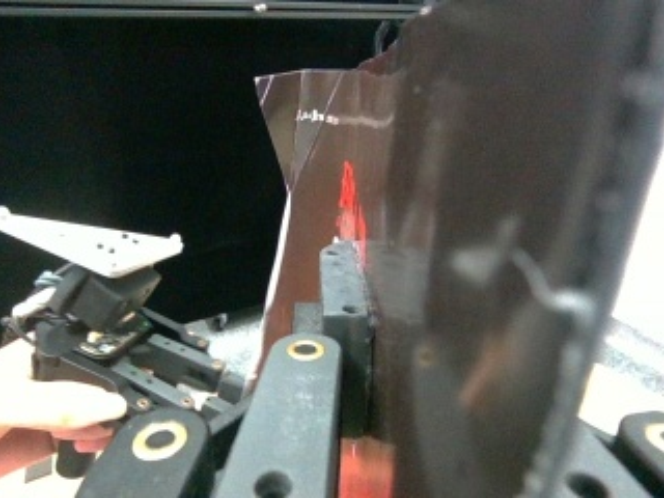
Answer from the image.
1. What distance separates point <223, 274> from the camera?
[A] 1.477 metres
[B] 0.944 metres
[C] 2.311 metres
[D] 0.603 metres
A
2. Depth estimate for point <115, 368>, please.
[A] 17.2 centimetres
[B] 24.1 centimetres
B
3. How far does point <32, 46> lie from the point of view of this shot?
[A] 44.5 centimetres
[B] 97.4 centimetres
B
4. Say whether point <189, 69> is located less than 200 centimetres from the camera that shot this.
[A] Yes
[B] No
A
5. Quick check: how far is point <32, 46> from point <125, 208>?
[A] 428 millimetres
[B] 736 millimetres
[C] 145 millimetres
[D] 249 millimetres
A
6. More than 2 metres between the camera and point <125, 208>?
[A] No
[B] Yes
A
